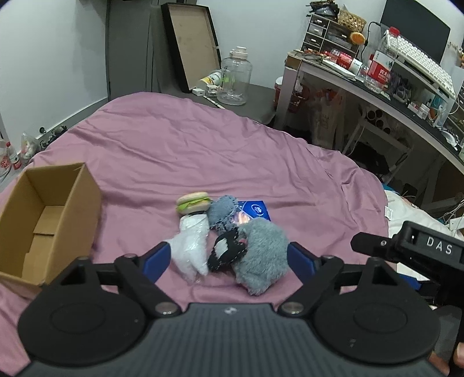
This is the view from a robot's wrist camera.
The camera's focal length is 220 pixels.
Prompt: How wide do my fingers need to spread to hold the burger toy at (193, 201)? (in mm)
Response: 29 mm

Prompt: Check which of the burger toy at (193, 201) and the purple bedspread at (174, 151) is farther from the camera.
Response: I'd go with the purple bedspread.

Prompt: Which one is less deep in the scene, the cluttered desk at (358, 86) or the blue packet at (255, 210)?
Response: The blue packet is nearer the lens.

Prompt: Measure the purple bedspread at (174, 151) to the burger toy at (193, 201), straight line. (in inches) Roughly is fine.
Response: The distance is about 8 in.

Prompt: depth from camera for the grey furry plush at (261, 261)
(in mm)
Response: Looks like 249 mm.

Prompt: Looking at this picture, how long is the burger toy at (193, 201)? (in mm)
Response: I'd say 53 mm.

